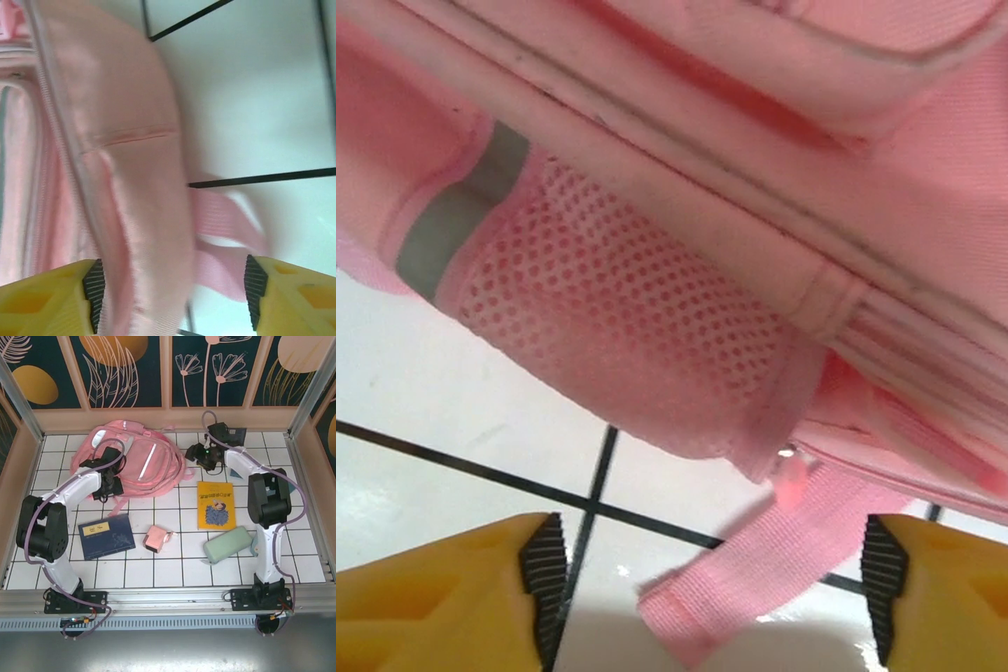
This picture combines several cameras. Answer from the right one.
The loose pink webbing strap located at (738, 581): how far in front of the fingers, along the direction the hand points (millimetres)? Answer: 50
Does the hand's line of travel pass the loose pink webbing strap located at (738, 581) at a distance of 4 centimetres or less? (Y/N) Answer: N
